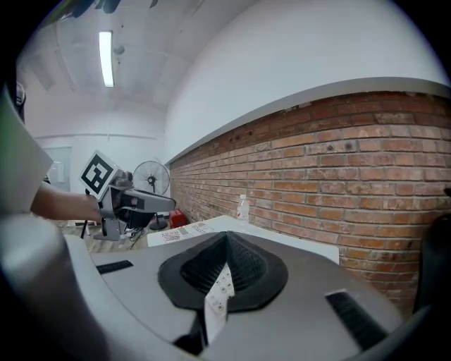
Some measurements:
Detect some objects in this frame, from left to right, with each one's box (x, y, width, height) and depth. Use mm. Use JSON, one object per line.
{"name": "electric fan", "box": [133, 161, 37, 70], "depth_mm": 2039}
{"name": "white printed paper", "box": [147, 221, 68, 26], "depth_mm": 537}
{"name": "red bag", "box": [169, 209, 18, 19], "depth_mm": 1475}
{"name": "clear plastic bottle", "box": [237, 195, 12, 28], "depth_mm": 551}

